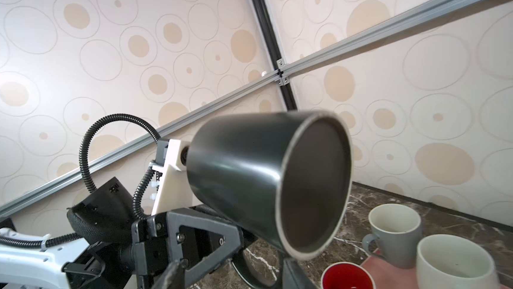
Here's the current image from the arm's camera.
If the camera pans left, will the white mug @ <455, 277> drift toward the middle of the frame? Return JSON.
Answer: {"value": "no"}
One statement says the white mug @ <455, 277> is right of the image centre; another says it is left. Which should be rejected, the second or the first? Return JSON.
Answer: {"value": "the second"}
